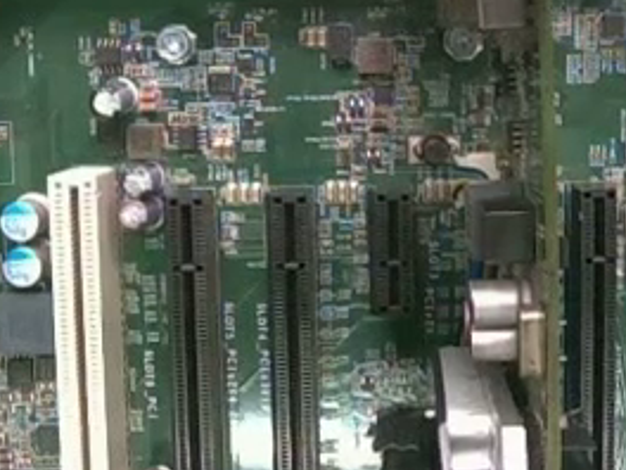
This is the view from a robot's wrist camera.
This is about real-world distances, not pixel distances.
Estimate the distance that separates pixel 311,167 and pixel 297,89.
1.6 centimetres.
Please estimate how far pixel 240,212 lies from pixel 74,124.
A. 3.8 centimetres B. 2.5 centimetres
A. 3.8 centimetres
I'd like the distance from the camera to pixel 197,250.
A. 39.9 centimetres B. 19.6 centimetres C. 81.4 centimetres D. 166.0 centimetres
B. 19.6 centimetres
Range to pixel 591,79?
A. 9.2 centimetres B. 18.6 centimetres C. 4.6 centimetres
B. 18.6 centimetres
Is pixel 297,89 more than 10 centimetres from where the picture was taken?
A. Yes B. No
A. Yes
